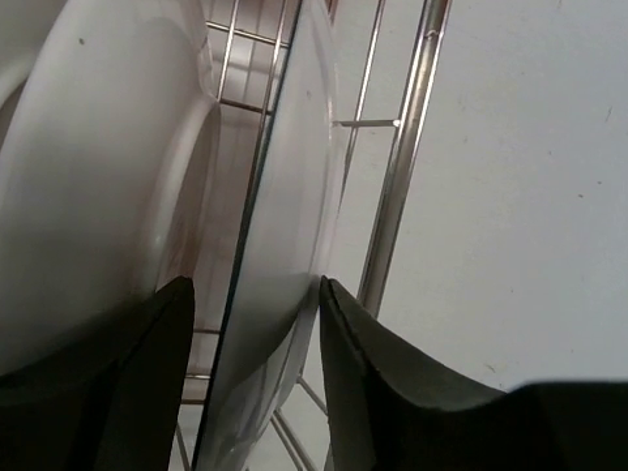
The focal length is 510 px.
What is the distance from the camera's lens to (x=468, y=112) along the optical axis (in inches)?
15.04

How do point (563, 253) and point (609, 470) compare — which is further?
point (563, 253)

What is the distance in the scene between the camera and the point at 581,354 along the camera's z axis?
478 millimetres

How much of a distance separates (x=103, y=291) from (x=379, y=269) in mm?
126

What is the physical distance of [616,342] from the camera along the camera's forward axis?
19.44 inches

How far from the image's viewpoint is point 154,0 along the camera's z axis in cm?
12.0

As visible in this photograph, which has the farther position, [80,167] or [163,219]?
[163,219]

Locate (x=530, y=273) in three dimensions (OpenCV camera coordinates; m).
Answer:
(0.179, 0.031, 0.436)

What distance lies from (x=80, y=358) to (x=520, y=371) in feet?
1.442

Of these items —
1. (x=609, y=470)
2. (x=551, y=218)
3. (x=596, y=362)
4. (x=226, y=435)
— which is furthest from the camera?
(x=596, y=362)

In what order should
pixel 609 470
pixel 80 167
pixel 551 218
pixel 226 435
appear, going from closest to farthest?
pixel 609 470
pixel 80 167
pixel 226 435
pixel 551 218

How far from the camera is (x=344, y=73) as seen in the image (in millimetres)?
340

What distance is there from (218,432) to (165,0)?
10.7 centimetres

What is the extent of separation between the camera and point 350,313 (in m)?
0.115

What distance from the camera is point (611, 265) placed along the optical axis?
1.544 ft

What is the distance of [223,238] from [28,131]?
0.786 feet

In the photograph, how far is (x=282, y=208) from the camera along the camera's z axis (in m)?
0.117

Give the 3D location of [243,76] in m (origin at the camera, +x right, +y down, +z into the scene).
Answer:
(-0.043, -0.098, 0.311)

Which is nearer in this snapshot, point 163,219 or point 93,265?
point 93,265

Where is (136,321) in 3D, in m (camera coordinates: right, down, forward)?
(-0.037, 0.018, 0.105)

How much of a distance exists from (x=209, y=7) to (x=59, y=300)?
0.243m

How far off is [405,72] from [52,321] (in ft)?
1.023

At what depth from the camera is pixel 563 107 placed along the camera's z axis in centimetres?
41.5
